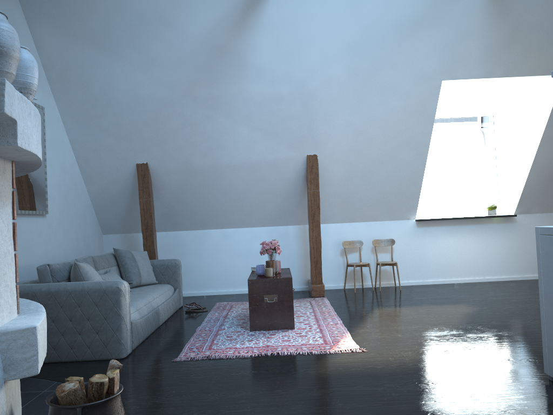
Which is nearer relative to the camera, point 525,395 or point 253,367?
point 525,395

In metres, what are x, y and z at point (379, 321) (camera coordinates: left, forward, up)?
(-1.01, 4.68, -1.12)

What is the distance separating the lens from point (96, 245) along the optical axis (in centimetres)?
672

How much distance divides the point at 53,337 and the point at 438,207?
69.1 ft

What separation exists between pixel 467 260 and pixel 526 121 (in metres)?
2.09

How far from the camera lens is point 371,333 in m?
4.22

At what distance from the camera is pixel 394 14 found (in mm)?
5145

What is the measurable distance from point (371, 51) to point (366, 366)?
356cm

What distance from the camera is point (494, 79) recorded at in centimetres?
571

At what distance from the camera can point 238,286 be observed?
697cm

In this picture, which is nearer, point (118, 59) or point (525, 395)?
point (525, 395)

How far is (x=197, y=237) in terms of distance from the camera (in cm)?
699

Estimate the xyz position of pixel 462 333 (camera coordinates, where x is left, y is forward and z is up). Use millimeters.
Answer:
(-1580, 4066, -1071)

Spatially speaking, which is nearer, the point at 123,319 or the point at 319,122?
the point at 123,319

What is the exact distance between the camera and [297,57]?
5403 mm

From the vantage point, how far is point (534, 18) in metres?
5.21

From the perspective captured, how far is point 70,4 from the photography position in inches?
196

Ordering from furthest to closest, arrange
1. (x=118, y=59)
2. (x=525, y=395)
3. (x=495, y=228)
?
(x=495, y=228) > (x=118, y=59) > (x=525, y=395)

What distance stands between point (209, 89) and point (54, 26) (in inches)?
68.7

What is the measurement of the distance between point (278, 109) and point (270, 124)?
0.76ft

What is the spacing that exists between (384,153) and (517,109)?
7.07 feet

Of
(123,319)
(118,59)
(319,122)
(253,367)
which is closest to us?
(253,367)

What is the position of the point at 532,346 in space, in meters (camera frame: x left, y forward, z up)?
(-1.92, 3.60, -1.04)
